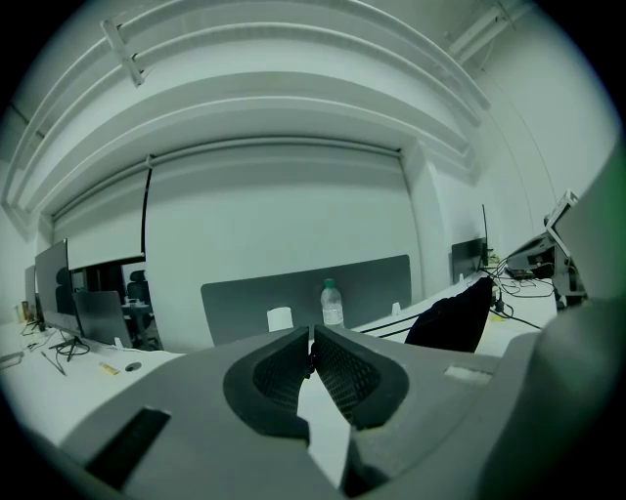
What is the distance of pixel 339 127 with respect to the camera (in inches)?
29.09

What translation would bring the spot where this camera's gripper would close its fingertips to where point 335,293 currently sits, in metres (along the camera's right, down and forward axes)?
(0.062, 0.078, 0.337)

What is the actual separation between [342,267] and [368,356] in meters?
0.45

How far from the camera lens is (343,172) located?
2.773 feet

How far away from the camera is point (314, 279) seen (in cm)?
48.1

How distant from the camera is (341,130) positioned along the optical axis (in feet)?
2.51

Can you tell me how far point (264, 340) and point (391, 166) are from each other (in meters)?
1.27

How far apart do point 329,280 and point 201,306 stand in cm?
66.1

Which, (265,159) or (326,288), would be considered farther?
(265,159)

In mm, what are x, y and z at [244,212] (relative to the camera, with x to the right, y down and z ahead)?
(-351, -198, 698)

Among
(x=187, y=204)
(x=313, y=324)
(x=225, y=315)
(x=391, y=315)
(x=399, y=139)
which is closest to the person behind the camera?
(x=225, y=315)

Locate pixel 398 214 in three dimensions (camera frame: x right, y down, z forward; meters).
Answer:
(0.585, -0.256, 0.924)

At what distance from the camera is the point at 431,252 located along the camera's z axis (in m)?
0.87

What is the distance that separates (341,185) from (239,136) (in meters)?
0.68

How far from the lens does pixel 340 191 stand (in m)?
0.83

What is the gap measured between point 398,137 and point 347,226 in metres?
0.78

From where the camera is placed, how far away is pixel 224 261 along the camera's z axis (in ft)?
2.17

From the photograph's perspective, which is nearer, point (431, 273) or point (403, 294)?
point (403, 294)

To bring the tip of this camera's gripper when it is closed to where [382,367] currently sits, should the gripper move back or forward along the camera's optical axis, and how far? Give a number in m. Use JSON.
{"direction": "back", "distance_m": 0.059}

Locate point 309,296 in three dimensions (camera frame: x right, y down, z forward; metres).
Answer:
(-0.013, 0.148, 0.474)

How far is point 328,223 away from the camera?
2.613ft

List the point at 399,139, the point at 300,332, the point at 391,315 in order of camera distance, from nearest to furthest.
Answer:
the point at 300,332, the point at 391,315, the point at 399,139

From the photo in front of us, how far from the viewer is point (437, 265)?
83.4cm

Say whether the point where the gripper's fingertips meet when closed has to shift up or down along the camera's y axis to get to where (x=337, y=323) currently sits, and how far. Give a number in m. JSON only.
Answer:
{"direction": "down", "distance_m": 0.170}

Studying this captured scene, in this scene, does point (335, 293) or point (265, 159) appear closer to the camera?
point (335, 293)

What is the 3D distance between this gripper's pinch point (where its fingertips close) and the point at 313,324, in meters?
0.41

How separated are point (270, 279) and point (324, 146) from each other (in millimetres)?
871
